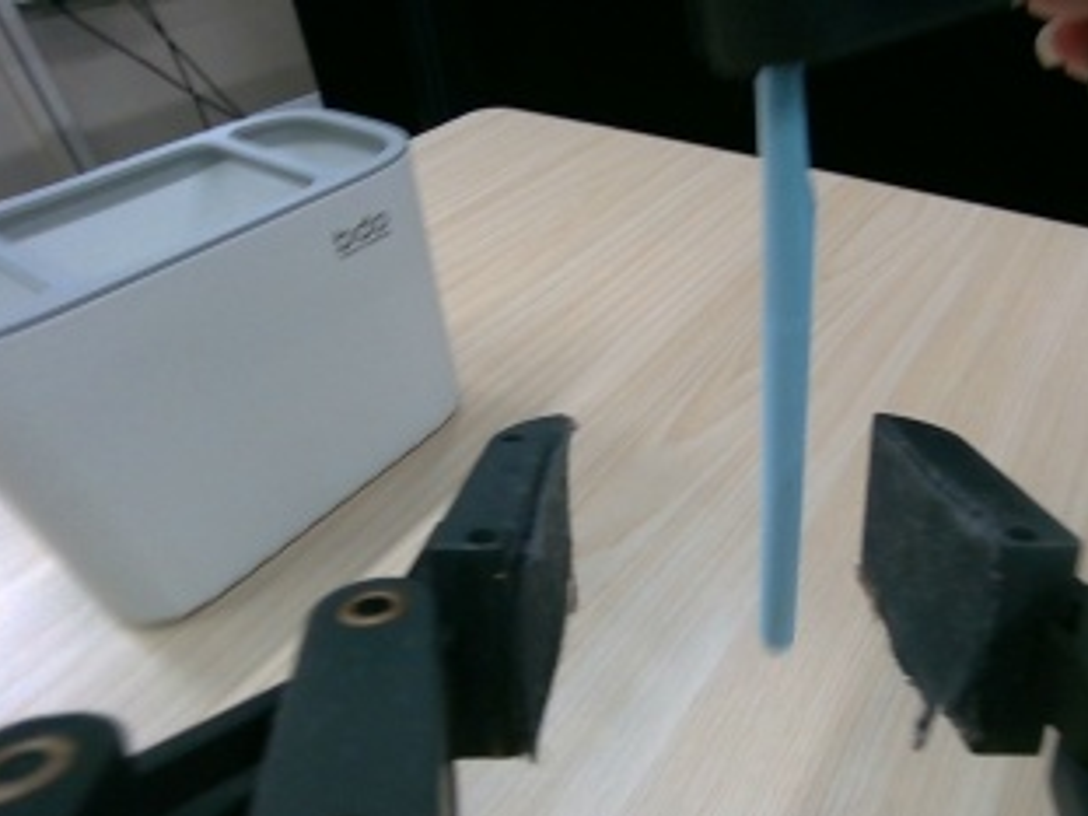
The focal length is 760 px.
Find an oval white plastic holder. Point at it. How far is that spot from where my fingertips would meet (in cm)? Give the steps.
Where the fingertips would meet: pixel (726, 470), depth ≈ 11.4 cm
Oval white plastic holder: pixel (183, 341), depth ≈ 20.2 cm
Forward = object depth - fingertip depth = 20.2 - 11.4 = 8.8 cm
Right of the fingertips ≈ -13.8 cm
Down from the fingertips ≈ -2.9 cm
Distance = √(forward² + right² + down²) = √(8.8² + (-13.8)² + (-2.9)²) = 16.6 cm
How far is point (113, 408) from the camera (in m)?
0.19
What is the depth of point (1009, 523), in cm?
7.2
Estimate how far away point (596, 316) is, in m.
0.37
